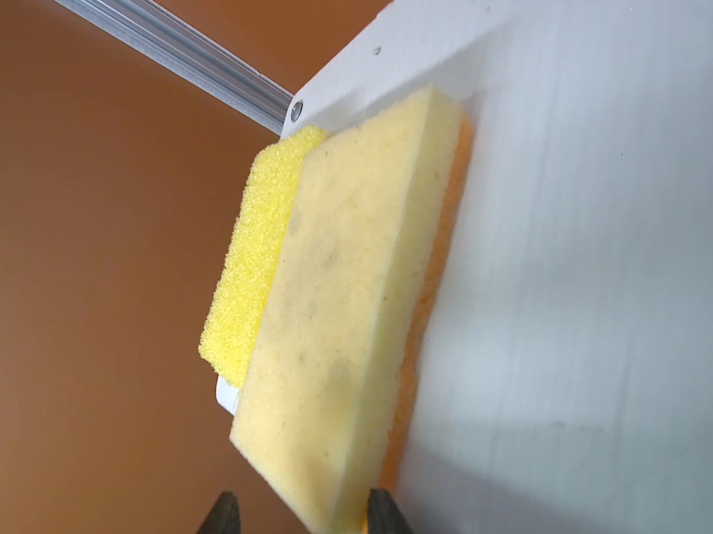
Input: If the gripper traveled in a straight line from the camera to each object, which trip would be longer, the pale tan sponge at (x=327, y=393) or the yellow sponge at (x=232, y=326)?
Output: the yellow sponge
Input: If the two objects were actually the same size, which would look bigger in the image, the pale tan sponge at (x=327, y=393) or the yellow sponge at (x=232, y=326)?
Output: the pale tan sponge
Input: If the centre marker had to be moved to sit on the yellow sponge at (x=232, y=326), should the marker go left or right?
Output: left
